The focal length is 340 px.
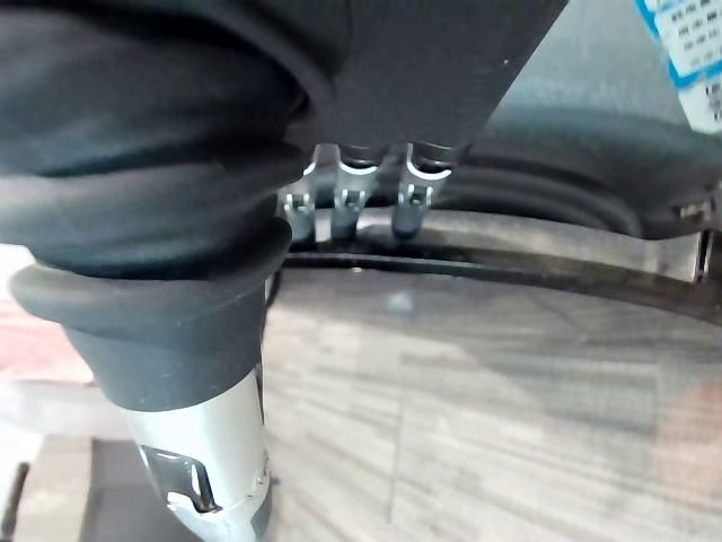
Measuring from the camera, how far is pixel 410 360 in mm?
135

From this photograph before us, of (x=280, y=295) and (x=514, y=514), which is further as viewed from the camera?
(x=280, y=295)

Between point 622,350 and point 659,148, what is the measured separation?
0.268 ft

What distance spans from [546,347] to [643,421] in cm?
3.8

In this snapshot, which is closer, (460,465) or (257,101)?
(257,101)

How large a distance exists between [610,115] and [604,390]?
128 mm

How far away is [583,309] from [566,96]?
10.3 cm

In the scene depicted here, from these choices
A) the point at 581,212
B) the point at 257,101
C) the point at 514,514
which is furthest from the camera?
the point at 581,212

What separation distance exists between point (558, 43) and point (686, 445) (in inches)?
6.65

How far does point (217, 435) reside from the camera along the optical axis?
0.219 ft

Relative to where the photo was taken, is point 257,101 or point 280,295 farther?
point 280,295

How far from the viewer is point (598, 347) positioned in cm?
12.8

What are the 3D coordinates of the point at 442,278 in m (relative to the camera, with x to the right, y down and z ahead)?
(0.038, -0.003, 0.144)

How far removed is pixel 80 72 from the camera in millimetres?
30

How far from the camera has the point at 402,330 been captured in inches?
5.50

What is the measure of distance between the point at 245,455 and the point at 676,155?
0.185m

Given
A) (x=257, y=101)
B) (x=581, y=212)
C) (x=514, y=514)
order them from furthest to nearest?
(x=581, y=212), (x=514, y=514), (x=257, y=101)

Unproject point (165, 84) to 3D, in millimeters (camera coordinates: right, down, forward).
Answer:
(-18, -19, 33)

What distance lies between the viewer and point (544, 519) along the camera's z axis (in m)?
0.111

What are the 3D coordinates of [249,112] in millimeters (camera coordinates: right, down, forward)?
(-12, -20, 39)

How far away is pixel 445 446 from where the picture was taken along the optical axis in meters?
0.121

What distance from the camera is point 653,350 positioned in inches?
4.92

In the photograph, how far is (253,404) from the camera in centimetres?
7.1
